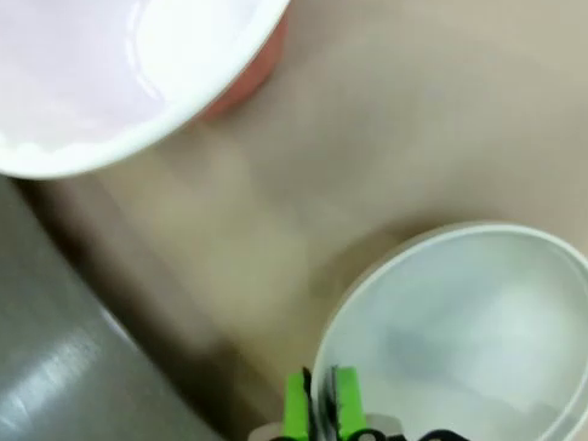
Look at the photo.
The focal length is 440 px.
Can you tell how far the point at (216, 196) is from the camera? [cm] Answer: 17.1 centimeters.
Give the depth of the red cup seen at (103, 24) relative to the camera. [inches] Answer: 5.6 inches.
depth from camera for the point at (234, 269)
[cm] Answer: 17.7 centimeters.
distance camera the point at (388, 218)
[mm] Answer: 169 millimeters.
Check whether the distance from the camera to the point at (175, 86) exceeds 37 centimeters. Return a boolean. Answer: False
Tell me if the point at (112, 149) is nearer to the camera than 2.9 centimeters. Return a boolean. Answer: False
